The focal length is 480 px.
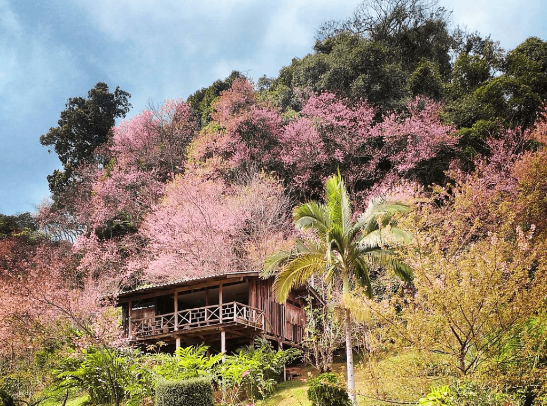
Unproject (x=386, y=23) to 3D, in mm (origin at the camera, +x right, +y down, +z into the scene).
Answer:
(7813, -12394, 33344)

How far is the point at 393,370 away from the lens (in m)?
7.68

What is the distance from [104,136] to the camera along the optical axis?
130 ft

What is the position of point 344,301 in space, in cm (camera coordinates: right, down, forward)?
(164, 229, 1118)

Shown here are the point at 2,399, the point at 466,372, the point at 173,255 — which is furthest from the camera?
the point at 173,255

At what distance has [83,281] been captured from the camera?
2695 cm

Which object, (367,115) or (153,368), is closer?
(153,368)

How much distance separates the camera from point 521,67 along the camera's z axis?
24328mm

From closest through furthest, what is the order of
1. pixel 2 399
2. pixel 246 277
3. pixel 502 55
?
pixel 2 399
pixel 246 277
pixel 502 55

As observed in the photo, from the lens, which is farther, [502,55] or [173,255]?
[502,55]

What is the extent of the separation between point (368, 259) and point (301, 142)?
1300cm

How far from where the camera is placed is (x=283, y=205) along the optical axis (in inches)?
959

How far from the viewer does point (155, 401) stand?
12273 mm

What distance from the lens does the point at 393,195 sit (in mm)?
14648

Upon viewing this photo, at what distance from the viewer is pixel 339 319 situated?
48.8ft

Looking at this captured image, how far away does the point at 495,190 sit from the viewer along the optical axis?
58.0 ft

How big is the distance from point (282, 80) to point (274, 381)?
75.6ft

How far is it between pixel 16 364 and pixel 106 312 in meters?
3.43

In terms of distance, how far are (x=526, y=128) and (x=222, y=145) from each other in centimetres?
1577

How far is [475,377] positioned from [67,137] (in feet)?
126

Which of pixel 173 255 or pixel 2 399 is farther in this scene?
pixel 173 255

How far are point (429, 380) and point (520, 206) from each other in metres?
10.2

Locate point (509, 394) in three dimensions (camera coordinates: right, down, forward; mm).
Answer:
(3583, 2903, 7309)
